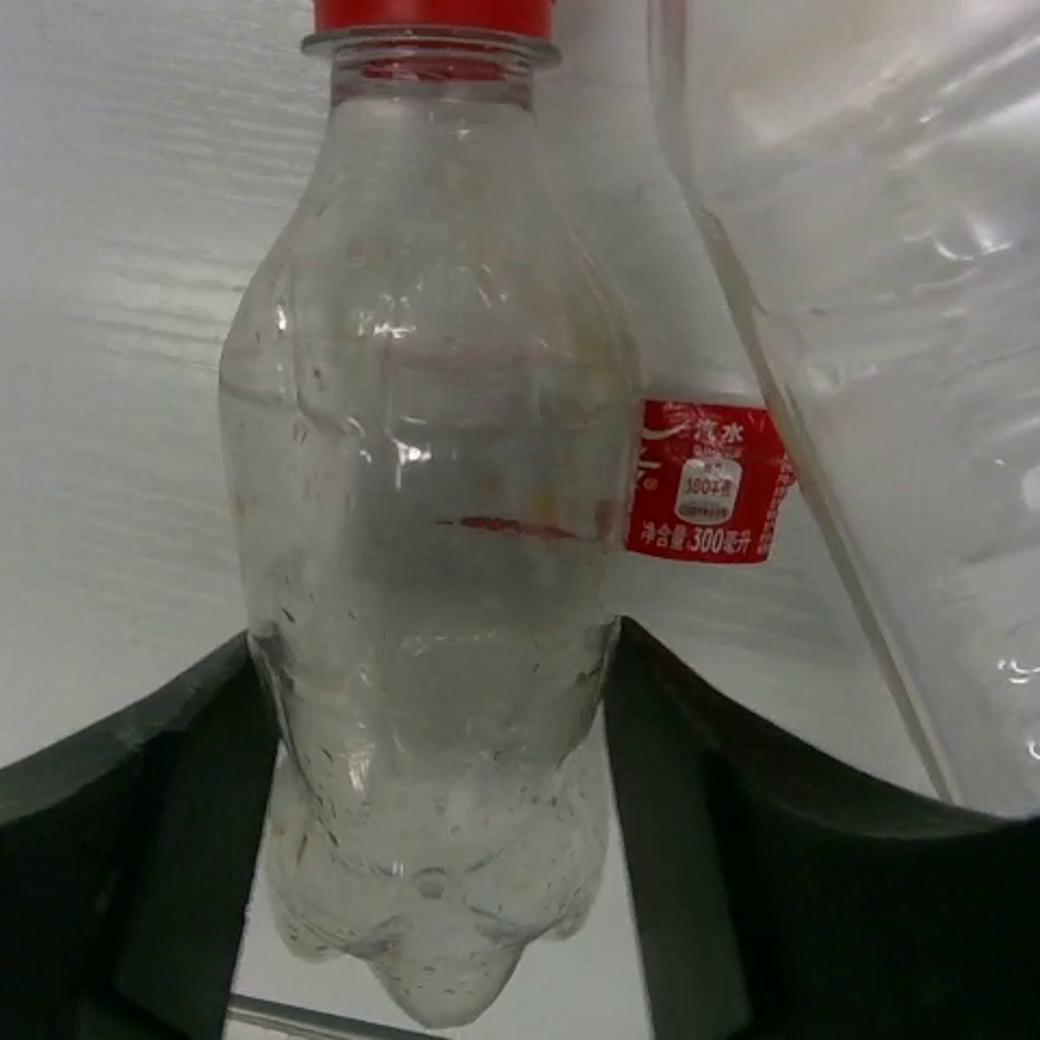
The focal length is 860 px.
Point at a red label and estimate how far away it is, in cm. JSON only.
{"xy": [713, 482], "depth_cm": 15.2}
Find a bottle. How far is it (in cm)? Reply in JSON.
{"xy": [430, 367], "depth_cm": 10.2}
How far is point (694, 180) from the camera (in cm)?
13.5
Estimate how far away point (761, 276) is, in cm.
13.8
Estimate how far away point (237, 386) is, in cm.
11.3
